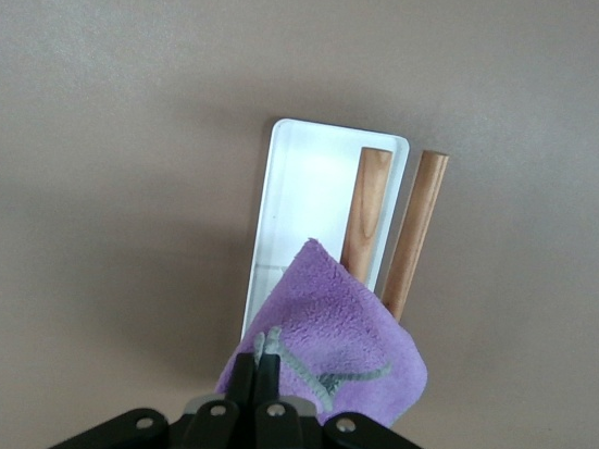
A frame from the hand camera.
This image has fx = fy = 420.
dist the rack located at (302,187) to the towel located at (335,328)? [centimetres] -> 16.5cm
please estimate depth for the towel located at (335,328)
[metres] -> 0.181m
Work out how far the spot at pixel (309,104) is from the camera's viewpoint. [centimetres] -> 31.1cm
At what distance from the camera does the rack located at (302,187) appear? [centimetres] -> 32.8cm
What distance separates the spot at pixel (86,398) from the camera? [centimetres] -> 35.6cm
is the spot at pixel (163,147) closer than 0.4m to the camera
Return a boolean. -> true
